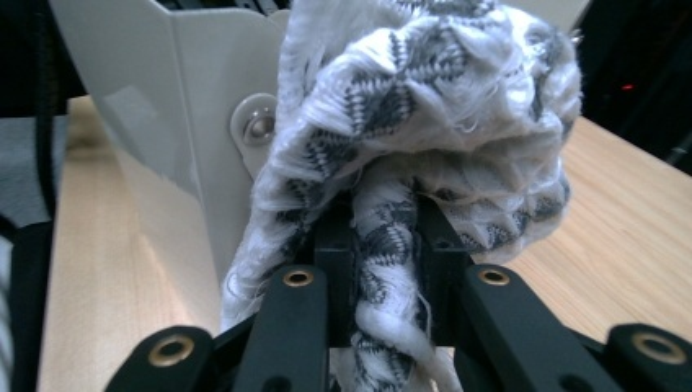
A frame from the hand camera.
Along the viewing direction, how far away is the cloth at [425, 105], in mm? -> Somewhere near 65 millimeters.
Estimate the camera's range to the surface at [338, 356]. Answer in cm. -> It's 7.8 centimeters away.
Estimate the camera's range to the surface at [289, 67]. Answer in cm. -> Maybe 7.3 centimeters.
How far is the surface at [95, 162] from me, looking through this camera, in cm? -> I'd estimate 28.3 centimeters.
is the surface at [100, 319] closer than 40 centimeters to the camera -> yes
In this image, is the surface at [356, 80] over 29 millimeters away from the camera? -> yes
